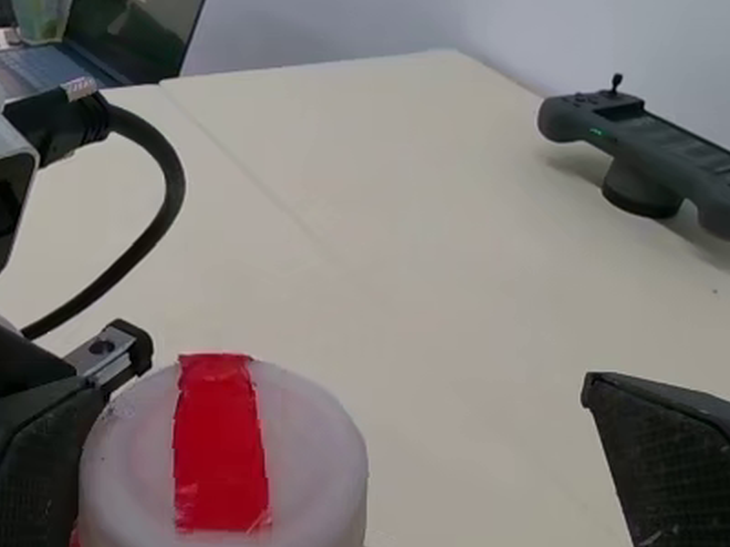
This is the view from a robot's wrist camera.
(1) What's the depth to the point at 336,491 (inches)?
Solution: 3.5 inches
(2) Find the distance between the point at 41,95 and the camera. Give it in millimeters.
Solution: 145 millimeters
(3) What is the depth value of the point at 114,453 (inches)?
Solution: 3.4 inches
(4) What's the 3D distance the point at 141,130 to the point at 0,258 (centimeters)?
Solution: 5.6 centimeters
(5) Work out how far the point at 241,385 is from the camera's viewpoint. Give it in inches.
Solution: 4.0 inches
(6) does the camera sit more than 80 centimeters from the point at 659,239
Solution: no
